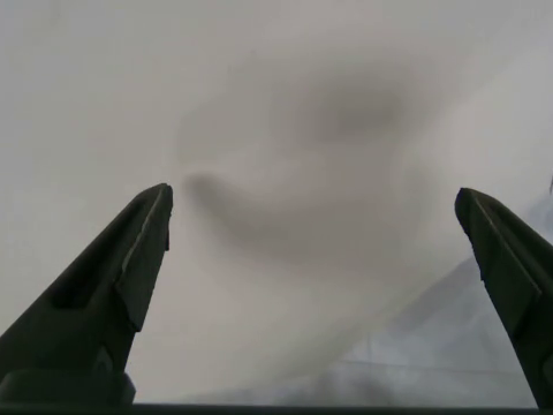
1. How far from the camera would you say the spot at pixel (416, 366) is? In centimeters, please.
That's 58.4 cm.
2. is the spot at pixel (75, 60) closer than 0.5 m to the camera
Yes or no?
yes
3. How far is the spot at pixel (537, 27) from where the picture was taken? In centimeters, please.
I'd say 20.5 cm.
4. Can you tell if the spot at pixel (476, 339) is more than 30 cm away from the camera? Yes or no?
yes
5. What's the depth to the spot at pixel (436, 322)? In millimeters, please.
It's roughly 585 mm from the lens.
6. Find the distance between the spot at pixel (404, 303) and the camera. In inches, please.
The depth is 24.3 in.
